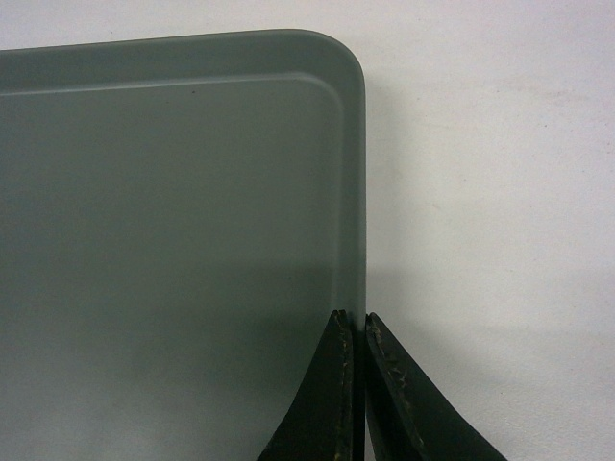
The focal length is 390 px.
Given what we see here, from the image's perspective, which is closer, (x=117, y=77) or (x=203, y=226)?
(x=203, y=226)

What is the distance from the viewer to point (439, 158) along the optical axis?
0.473ft

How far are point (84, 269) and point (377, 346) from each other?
0.338 ft

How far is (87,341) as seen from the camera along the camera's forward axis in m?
0.115

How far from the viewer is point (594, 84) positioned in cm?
15.5

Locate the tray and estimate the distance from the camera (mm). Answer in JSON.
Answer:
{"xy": [172, 210], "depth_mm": 138}

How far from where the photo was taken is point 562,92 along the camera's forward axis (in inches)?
6.09

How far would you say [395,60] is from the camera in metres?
0.169

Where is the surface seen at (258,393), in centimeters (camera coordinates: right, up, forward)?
(-1.5, -4.3, 10.5)

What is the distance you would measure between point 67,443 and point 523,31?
9.13 inches

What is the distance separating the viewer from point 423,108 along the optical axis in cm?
15.6

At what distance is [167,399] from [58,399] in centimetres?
3.2

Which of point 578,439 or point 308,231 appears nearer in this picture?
point 578,439

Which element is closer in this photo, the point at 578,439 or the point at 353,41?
the point at 578,439

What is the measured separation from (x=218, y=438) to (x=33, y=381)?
59mm

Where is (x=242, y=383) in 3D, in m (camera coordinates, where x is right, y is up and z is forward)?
(-0.020, -0.041, 0.106)

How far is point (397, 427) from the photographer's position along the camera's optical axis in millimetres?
67

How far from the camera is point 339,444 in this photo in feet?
0.198
